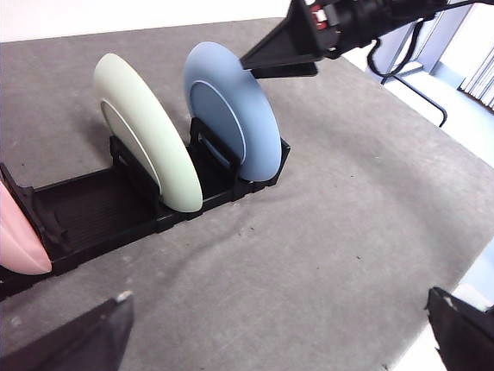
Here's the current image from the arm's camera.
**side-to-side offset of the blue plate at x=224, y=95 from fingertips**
6.8 centimeters left or so.

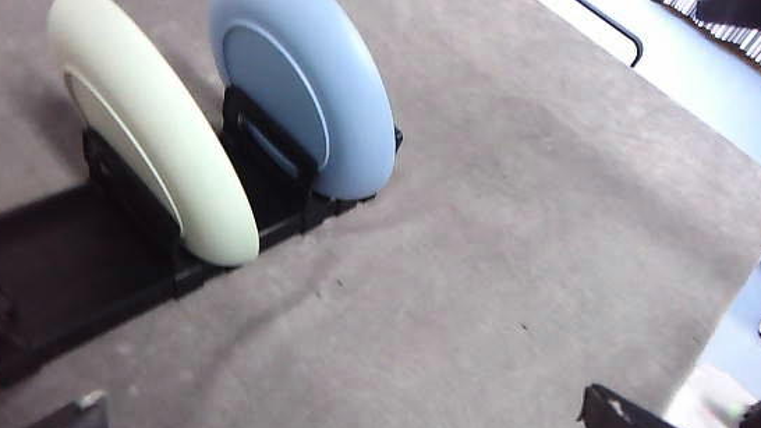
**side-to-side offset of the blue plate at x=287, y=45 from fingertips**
3.8 centimeters left or so.

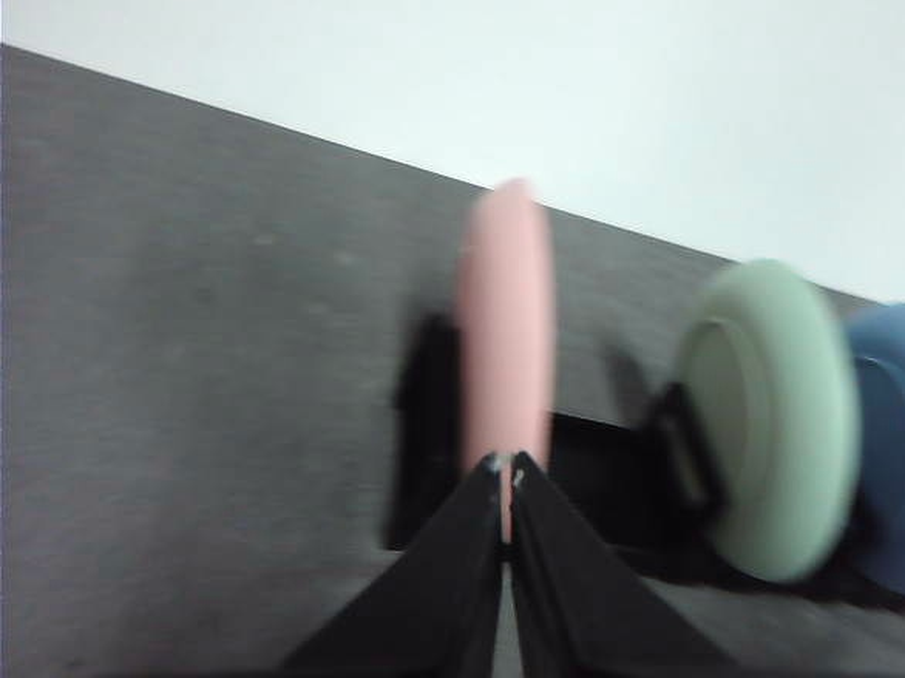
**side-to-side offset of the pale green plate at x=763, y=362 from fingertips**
14.0 centimeters right or so.

